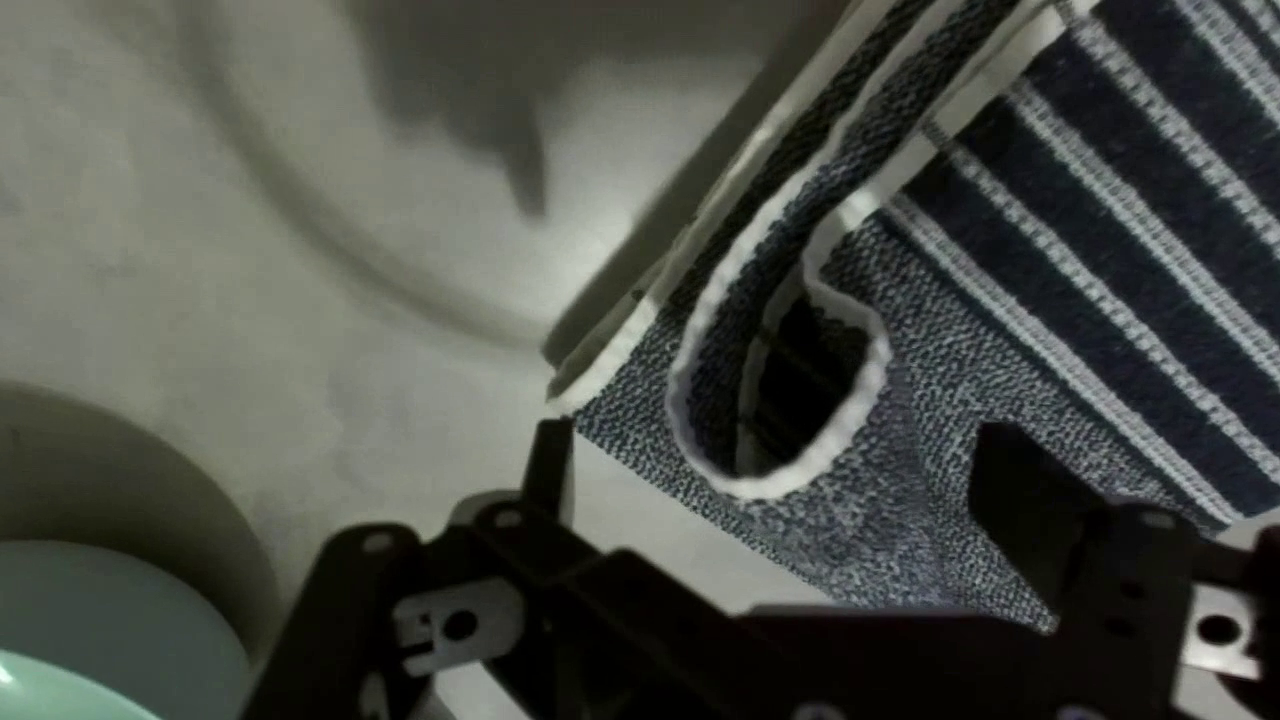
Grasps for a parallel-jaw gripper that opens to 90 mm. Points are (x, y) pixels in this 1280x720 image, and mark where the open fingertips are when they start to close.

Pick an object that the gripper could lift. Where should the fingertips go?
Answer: [[707, 517], [958, 395]]

